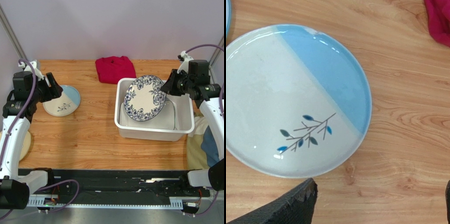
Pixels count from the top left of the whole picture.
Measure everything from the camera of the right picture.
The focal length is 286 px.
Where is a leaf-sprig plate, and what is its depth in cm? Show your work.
Location: (288, 99)
Endpoints: (289, 24), (289, 178)
Size in pixels = 178 − 24 = 154 px
Physical size ≈ 20.8 cm
Distance = focal length × physical size ÷ size in pixels = 286 × 20.8 ÷ 154 = 38.6 cm
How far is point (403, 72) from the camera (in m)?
0.448
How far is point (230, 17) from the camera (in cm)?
35.5
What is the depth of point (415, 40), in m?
0.462
